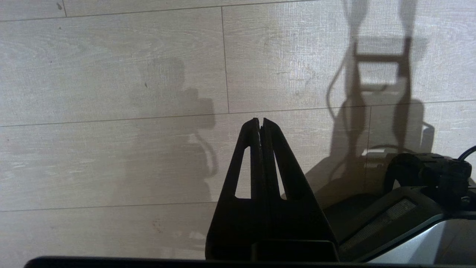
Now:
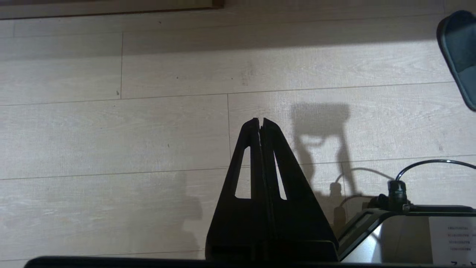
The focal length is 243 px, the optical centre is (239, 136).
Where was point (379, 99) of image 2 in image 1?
[445, 13]
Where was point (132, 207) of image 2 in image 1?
[114, 160]
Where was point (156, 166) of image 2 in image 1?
[134, 111]
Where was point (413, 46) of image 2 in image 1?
out of view
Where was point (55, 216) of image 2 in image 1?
[28, 169]
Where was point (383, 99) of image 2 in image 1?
[452, 14]
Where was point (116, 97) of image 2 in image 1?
[59, 13]
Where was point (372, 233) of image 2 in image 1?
[413, 237]
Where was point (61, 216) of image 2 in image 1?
[35, 169]
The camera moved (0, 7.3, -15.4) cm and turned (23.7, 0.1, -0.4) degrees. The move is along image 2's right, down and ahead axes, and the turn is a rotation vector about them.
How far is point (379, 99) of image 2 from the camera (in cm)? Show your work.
In image 1: (445, 13)
Lens distortion: small
Corrected for the turn = (445, 13) rotated by (-23.7, -0.1, 0.4) degrees = (423, 124)
Parallax in x = 423 - 379 = 44 px
Pixels from centre = 423 - 239 = 184 px
Depth = (focal length · move right - pixels from centre · move ahead) / parallax = (243 · 0 - 184 · (-15.4)) / 44 = (0 - (-2833.6)) / 44 = 2833.6 / 44 = 64.4 cm
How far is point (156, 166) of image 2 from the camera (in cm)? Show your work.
In image 1: (134, 111)
Lens distortion: small
Corrected for the turn = (134, 111) rotated by (-23.7, -0.1, 0.4) degrees = (129, 213)
Parallax in y = 213 - 166 = 47 px
Pixels from centre = 213 - 136 = 77 px
Depth = (focal length · move down - pixels from centre · move ahead) / parallax = (243 · 7.3 - 77 · (-15.4)) / 47 = (1773.9 - (-1185.8)) / 47 = 2959.7 / 47 = 63.0 cm
